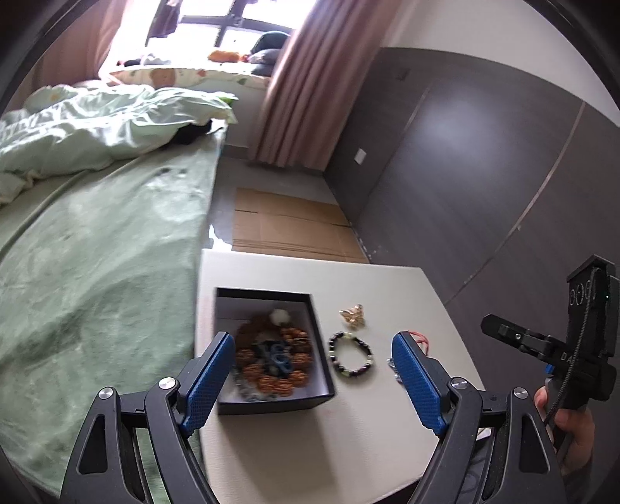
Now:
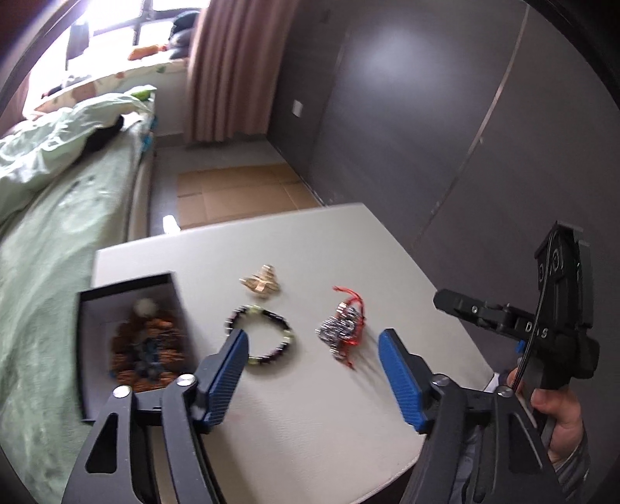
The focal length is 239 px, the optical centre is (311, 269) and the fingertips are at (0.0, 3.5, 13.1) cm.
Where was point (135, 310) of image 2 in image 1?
[271, 317]
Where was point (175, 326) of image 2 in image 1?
[308, 336]
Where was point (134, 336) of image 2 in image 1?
[255, 337]
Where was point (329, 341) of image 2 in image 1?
[395, 368]
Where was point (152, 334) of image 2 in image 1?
[282, 339]
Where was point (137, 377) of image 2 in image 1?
[261, 372]
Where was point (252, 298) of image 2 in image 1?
[346, 327]
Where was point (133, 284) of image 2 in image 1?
[274, 295]
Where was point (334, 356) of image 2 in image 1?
[397, 379]
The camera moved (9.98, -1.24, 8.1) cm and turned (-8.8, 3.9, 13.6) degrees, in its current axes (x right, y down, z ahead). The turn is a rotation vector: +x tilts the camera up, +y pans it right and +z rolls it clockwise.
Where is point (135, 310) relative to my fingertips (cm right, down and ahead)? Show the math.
Same point in image 1: (271, 317)
Lens distortion: too large to triangulate
Depth by eye: about 17.9 cm
Right of the camera: about -16.7 cm
Down from the camera: about 3.9 cm
From the fingertips = (right, down, depth) - fingertips = (-16.7, 3.9, 17.9) - (0.0, 3.5, 13.1) = (-16.7, 0.4, 4.8) cm
If I closed now, would that point be between the fingertips? no
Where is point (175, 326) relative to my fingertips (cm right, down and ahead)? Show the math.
Same point in image 1: (308, 336)
Lens distortion: too large to triangulate
Depth by eye: about 16.6 cm
Right of the camera: about -10.9 cm
Down from the camera: about 4.5 cm
From the fingertips = (right, down, depth) - fingertips = (-10.9, 4.5, 16.6) - (0.0, 3.5, 13.1) = (-10.9, 1.0, 3.5) cm
If I closed now, would that point be between the fingertips? no
